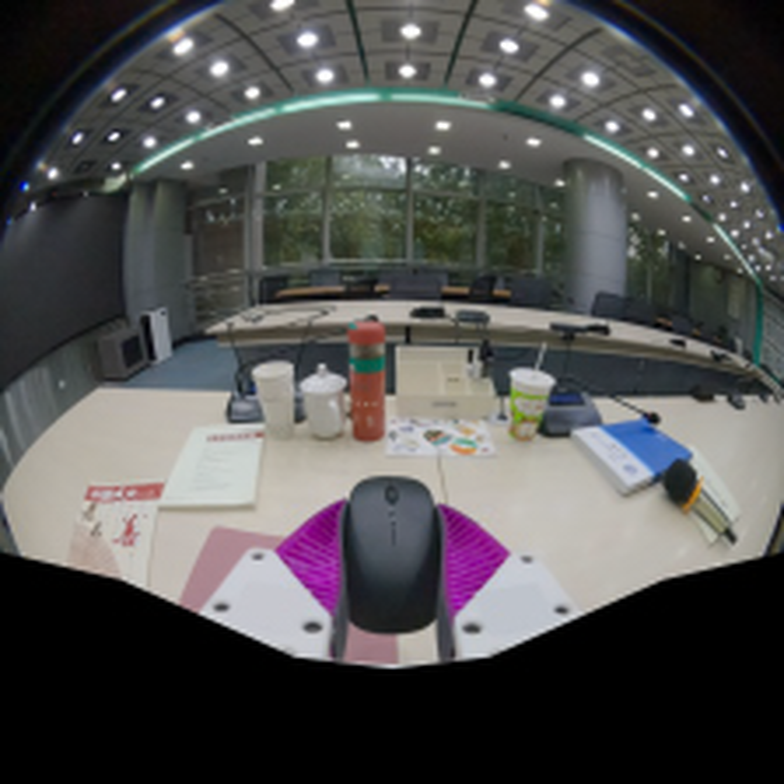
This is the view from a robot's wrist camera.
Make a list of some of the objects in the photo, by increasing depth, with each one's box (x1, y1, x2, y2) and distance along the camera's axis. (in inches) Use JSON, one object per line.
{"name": "blue and white book", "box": [570, 420, 693, 494], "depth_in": 18.1}
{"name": "white paper document", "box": [161, 424, 266, 508], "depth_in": 18.6}
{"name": "red thermos bottle", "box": [346, 322, 385, 441], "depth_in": 20.3}
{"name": "green and white drink cup", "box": [511, 368, 556, 441], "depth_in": 20.8}
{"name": "white lidded mug", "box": [252, 360, 294, 441], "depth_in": 21.0}
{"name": "white lidded mug", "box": [301, 364, 346, 438], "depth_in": 21.3}
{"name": "colorful sticker sheet", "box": [385, 416, 497, 458], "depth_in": 23.4}
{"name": "black microphone", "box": [224, 322, 262, 424], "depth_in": 25.3}
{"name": "beige storage box", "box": [396, 346, 497, 420], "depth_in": 27.5}

